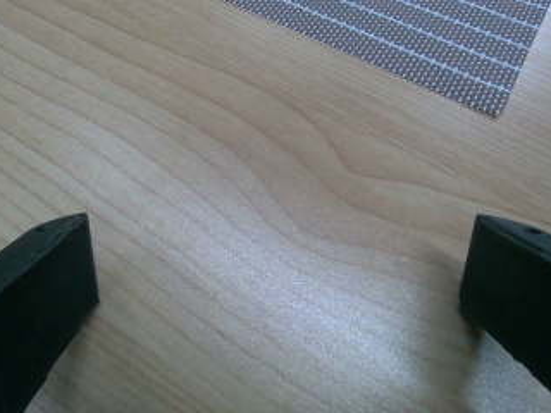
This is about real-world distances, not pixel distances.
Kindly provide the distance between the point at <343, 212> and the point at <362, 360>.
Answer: About 0.039 metres
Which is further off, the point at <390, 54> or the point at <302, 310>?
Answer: The point at <390, 54>
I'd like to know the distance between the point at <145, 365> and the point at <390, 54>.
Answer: About 0.128 metres
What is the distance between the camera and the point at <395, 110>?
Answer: About 0.126 metres
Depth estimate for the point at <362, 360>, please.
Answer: About 0.091 metres
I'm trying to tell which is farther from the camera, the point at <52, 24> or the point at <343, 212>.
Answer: The point at <52, 24>
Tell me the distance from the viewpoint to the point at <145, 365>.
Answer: About 0.086 metres
